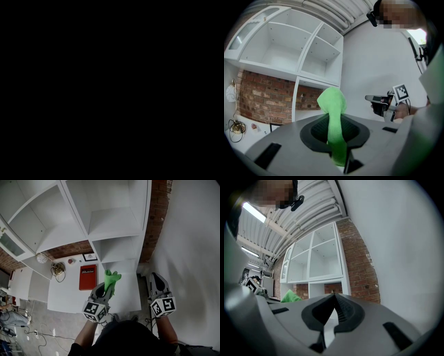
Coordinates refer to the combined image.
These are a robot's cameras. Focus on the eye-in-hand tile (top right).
How far does the camera sit from the cloth near <333, 110>?
A: 0.11 m B: 0.07 m C: 0.05 m D: 0.16 m

A

does the spot at pixel <299, 108> exceed 0.9 m in distance from the camera
A: Yes B: No

B

Depth reading at the spot at pixel <360, 112>?
A: 1.14 m B: 0.53 m

B

I want to know how far the cloth near <333, 110> is from the spot at pixel <295, 93>.
A: 2.02 m B: 0.46 m C: 0.22 m D: 0.96 m

C

What's the distance from my viewpoint to the spot at pixel <366, 103>?
A: 0.90 m B: 0.50 m

B

Depth reading at the spot at pixel <351, 62>?
A: 0.76 m B: 1.20 m C: 0.48 m D: 0.30 m

A

Tell me: the spot at pixel <303, 81> or the spot at pixel <314, 120>, which is nearer the camera?
A: the spot at pixel <303, 81> B: the spot at pixel <314, 120>

B

